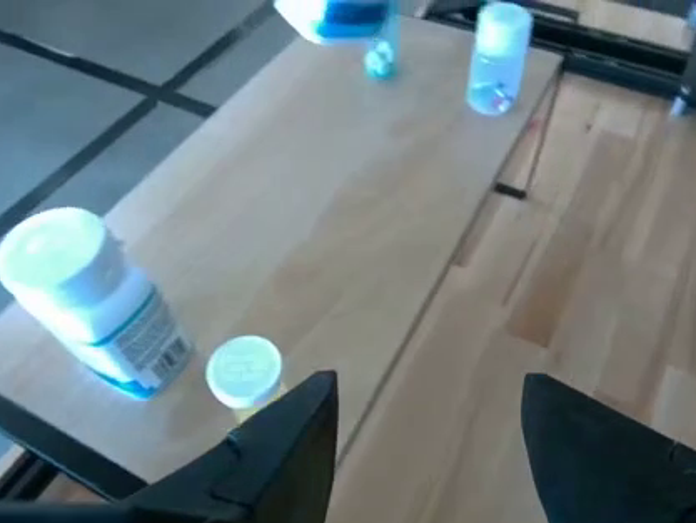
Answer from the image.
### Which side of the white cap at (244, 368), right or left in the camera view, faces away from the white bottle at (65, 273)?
Right.

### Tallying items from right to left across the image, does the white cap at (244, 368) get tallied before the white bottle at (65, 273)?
Yes.

